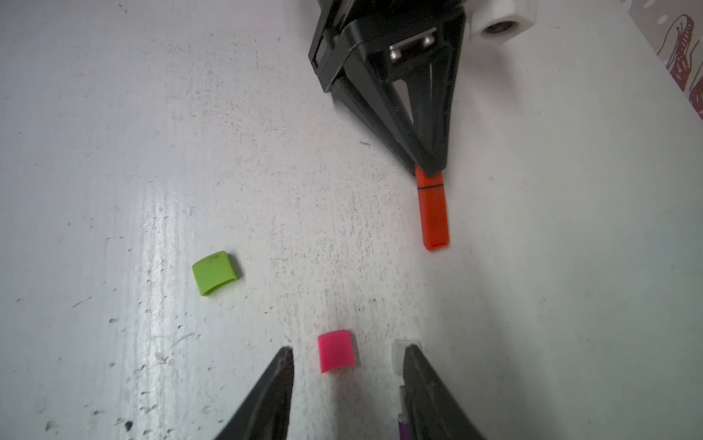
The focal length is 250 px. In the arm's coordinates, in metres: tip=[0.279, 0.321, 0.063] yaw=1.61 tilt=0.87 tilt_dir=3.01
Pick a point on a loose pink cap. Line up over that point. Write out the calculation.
Loose pink cap: at (337, 350)
Where the gripper would land: (334, 349)
Error right in the picture ≈ 0.001 m
Error up in the picture ≈ 0.000 m
Picture right, in the arm's axes = (cos(yaw), sin(yaw)) = (cos(1.61), sin(1.61)) = (-0.039, 0.999)
Picture up, in the arm's axes = (-sin(yaw), cos(yaw)) = (-0.999, -0.039)
Move = error right · picture right + error up · picture up = 0.001 · (-0.039, 0.999) + 0.000 · (-0.999, -0.039) = (0.000, 0.001) m
New position = tip + move = (0.279, 0.321) + (0.000, 0.001) = (0.279, 0.322) m
Length of the move = √(0.000² + 0.001²) = 0.001 m
Already lined up (within 0.02 m)? 0.001 < 0.02, so yes
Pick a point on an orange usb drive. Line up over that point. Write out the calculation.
Orange usb drive: at (433, 213)
Where the gripper would land: (334, 349)
Error right in the picture ≈ 0.063 m
Error up in the picture ≈ 0.078 m
Picture right, in the arm's axes = (cos(yaw), sin(yaw)) = (cos(1.61), sin(1.61)) = (-0.039, 0.999)
Picture up, in the arm's axes = (-sin(yaw), cos(yaw)) = (-0.999, -0.039)
Move = error right · picture right + error up · picture up = 0.063 · (-0.039, 0.999) + 0.078 · (-0.999, -0.039) = (-0.080, 0.060) m
New position = tip + move = (0.279, 0.321) + (-0.080, 0.060) = (0.199, 0.381) m
Length of the move = √((-0.080)² + 0.060²) = 0.100 m
Already lined up (within 0.02 m)? 0.100 ≥ 0.02, so no
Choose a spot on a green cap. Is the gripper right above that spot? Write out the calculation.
Green cap: at (215, 272)
Where the gripper would land: (334, 349)
Error right in the picture ≈ -0.067 m
Error up in the picture ≈ 0.036 m
Picture right, in the arm's axes = (cos(yaw), sin(yaw)) = (cos(1.61), sin(1.61)) = (-0.039, 0.999)
Picture up, in the arm's axes = (-sin(yaw), cos(yaw)) = (-0.999, -0.039)
Move = error right · picture right + error up · picture up = -0.067 · (-0.039, 0.999) + 0.036 · (-0.999, -0.039) = (-0.033, -0.068) m
New position = tip + move = (0.279, 0.321) + (-0.033, -0.068) = (0.246, 0.253) m
Length of the move = √((-0.033)² + (-0.068)²) = 0.076 m
Lined up (within 0.02 m)? 0.076 ≥ 0.02, so no
